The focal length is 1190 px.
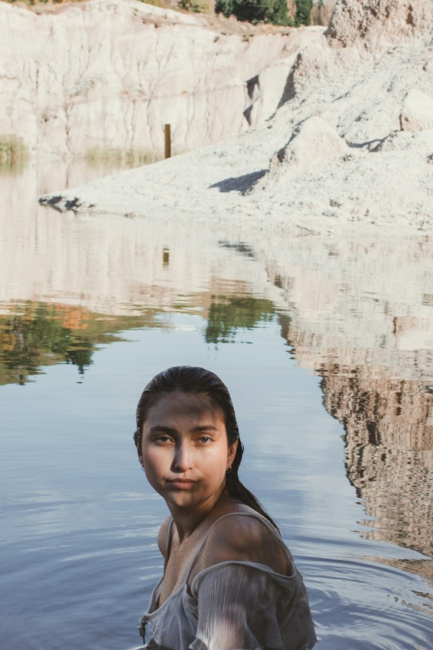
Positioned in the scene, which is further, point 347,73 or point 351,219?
point 347,73

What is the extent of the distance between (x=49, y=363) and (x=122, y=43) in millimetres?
59412

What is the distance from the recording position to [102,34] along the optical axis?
66.1 m

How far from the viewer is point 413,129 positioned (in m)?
27.0

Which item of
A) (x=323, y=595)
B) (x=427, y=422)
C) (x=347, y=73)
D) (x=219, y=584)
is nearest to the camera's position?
(x=219, y=584)

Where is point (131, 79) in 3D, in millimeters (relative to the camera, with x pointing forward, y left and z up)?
(65703, 4660, 13505)

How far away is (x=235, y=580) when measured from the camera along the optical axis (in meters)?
3.15

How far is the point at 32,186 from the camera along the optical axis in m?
36.7

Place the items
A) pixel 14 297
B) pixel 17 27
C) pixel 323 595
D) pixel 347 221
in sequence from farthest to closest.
1. pixel 17 27
2. pixel 347 221
3. pixel 14 297
4. pixel 323 595

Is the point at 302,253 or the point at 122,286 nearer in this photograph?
the point at 122,286

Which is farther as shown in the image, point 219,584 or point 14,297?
point 14,297

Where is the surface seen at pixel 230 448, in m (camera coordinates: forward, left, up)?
(3.35, -0.04, -0.35)

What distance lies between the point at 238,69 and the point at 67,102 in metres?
10.1

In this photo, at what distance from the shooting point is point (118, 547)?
15.8 ft

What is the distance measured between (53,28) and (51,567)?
63.9 metres

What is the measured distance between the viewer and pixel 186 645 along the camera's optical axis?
3473 millimetres

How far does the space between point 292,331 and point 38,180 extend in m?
31.9

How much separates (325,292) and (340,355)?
13.4ft

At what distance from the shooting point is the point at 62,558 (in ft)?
15.3

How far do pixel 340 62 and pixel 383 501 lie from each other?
31.0m

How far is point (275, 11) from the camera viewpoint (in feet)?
234

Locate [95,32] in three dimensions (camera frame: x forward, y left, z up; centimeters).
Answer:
(6607, 671, 1617)

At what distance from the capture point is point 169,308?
38.9ft
